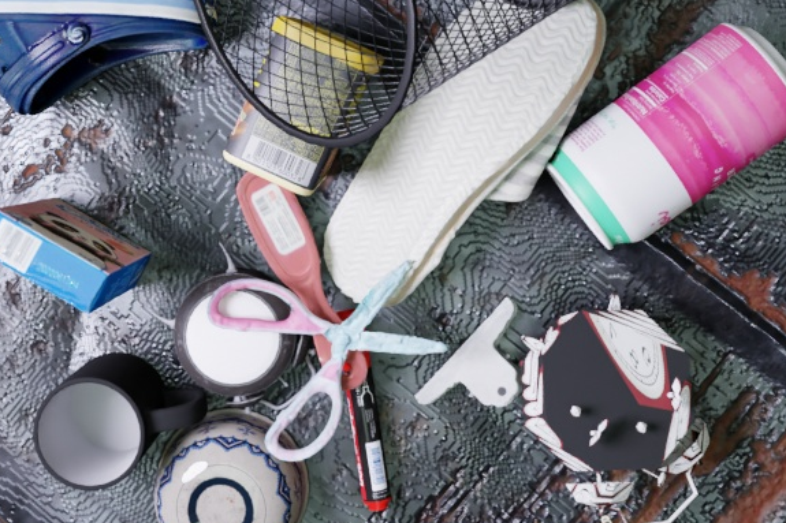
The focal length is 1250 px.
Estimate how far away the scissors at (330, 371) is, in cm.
87.7
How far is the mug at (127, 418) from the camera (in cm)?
89.9
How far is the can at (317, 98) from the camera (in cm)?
86.7
